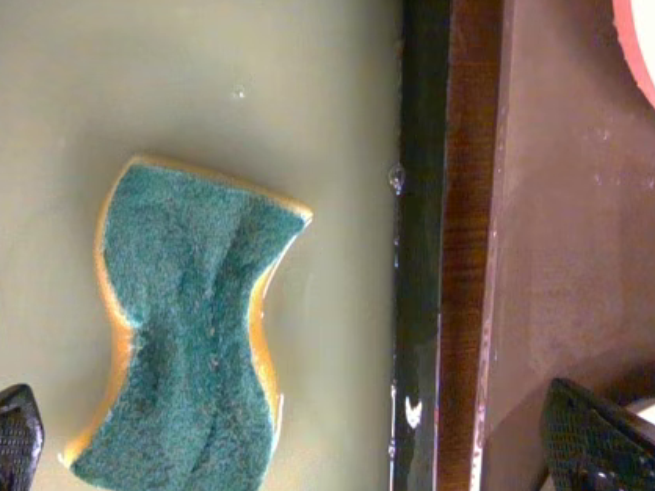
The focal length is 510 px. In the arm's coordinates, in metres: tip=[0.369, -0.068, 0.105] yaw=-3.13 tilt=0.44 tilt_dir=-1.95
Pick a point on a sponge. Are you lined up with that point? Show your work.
Sponge: at (196, 231)
Spot straight below the gripper: (253, 311)
Error right in the picture: about -0.020 m
Error up in the picture: about 0.029 m
Picture right, in the arm's axes = (cos(yaw), sin(yaw)) = (cos(-3.13), sin(-3.13)) = (-1.000, -0.012)
Picture up, in the arm's axes = (-sin(yaw), cos(yaw)) = (0.012, -1.000)
Move = error right * picture right + error up * picture up = -0.020 * (-1.000, -0.012) + 0.029 * (0.012, -1.000) = (0.020, -0.029) m
New position = tip + move = (0.369, -0.068) + (0.020, -0.029) = (0.389, -0.097) m
Distance to move = sqrt(0.020^2 + (-0.029)^2) = 0.035 m
Lined up (within 0.02 m)? 0.035 >= 0.02, so no
